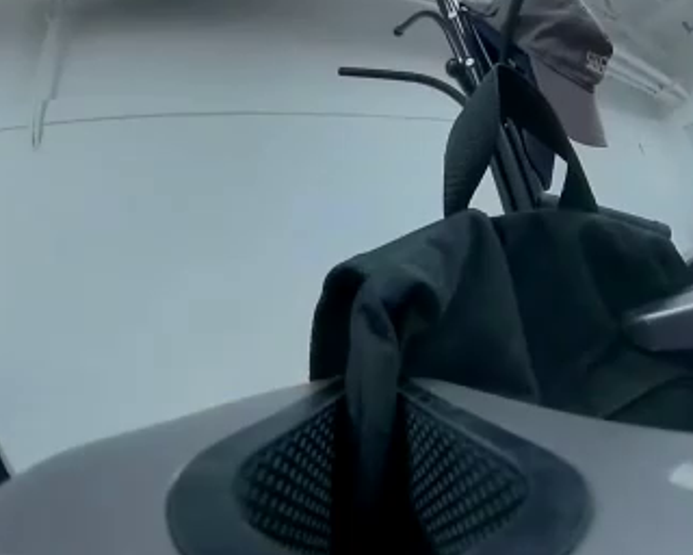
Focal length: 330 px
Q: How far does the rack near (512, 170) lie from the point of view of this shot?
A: ~34.7 cm
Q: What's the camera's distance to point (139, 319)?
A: ~117.1 cm
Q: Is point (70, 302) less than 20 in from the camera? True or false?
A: false
